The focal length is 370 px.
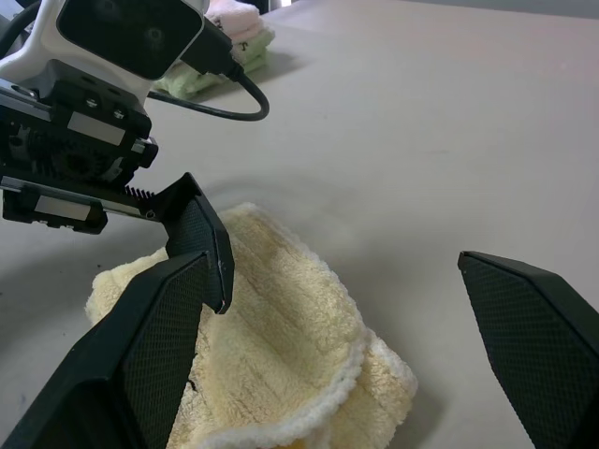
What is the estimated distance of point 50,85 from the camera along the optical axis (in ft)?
0.420

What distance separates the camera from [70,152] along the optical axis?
0.461 feet

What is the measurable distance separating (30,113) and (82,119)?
0.63 inches

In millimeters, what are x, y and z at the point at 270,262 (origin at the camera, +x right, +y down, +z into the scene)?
(-13, 19, 189)

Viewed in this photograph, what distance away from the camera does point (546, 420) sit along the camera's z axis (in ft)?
0.222

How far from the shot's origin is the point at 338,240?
0.247 meters

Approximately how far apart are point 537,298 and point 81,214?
0.158 metres

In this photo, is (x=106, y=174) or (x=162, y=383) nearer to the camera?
(x=162, y=383)

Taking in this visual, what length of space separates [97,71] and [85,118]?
0.023 m

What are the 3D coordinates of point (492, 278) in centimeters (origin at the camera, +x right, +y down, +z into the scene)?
(4.7, 1.3, 8.7)

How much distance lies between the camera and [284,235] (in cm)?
19.9

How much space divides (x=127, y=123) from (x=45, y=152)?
0.031 metres

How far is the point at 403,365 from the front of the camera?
6.11 inches

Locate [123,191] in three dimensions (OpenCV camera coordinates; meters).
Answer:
(-0.078, -0.015, 0.165)

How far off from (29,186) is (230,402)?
0.113 metres

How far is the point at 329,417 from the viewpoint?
0.465 feet

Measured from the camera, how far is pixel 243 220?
0.205 meters

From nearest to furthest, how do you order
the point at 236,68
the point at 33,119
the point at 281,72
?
the point at 33,119, the point at 236,68, the point at 281,72

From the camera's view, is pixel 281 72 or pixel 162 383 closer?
pixel 162 383

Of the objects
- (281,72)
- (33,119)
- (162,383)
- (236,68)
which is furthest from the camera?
(281,72)

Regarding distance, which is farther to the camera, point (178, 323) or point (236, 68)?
point (236, 68)

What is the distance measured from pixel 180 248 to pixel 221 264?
3.5 cm

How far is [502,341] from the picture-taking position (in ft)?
0.270
